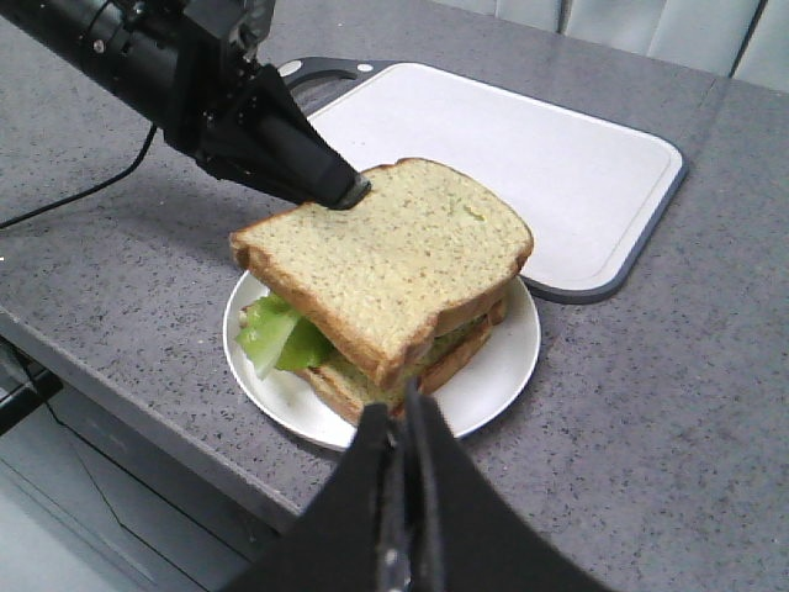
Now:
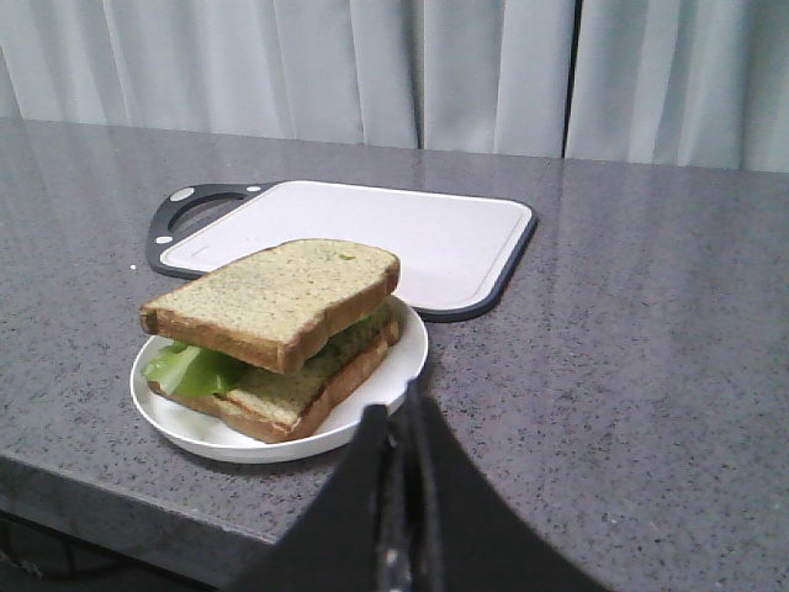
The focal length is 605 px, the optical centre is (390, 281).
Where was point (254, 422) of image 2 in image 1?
[344, 407]
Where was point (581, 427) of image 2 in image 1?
[694, 482]
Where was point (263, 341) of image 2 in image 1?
[364, 345]
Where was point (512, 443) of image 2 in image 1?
[613, 486]
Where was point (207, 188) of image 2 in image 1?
[316, 62]
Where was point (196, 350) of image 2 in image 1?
[291, 324]
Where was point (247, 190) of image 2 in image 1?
[357, 69]
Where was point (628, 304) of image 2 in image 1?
[776, 318]
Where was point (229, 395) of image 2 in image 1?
[322, 369]
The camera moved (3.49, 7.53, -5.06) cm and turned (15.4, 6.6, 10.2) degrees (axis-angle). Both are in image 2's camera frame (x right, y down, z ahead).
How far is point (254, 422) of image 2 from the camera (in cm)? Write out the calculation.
Same point in image 1: (344, 407)
Lens distortion: small
Corrected for the turn = (344, 407) rotated by (-15.4, -6.6, -10.2) degrees = (306, 608)
Disparity in y = 608 - 422 = 186 px
Pixels from centre = 608 - 281 = 327 px
Depth = (focal length * move down - pixels from centre * move ahead) / disparity = (605 * 7.53 - 327 * (-5.06)) / 186 = (4555.65 - (-1654.62)) / 186 = 6210.27 / 186 = 33.4 cm
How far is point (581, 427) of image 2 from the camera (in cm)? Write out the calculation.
Same point in image 1: (694, 482)
Lens distortion: small
Corrected for the turn = (694, 482) rotated by (-15.4, -6.6, -10.2) degrees = (689, 608)
Disparity in y = 608 - 427 = 181 px
Pixels from centre = 608 - 281 = 327 px
Depth = (focal length * move down - pixels from centre * move ahead) / disparity = (605 * 7.53 - 327 * (-5.06)) / 181 = (4555.65 - (-1654.62)) / 181 = 6210.27 / 181 = 34.3 cm
